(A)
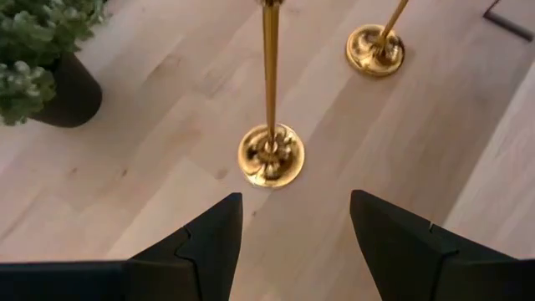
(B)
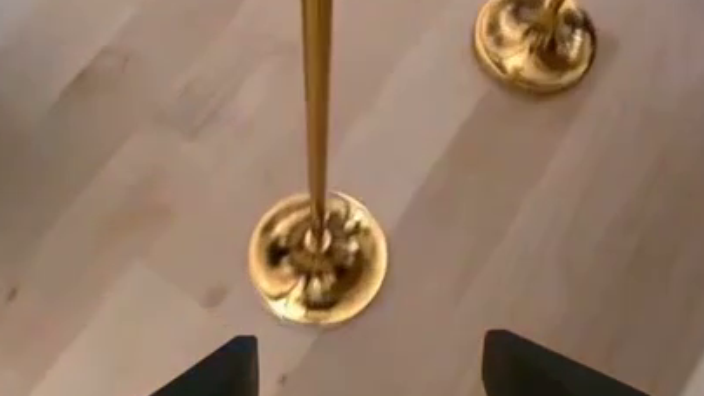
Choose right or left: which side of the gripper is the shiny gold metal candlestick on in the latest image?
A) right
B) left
A)
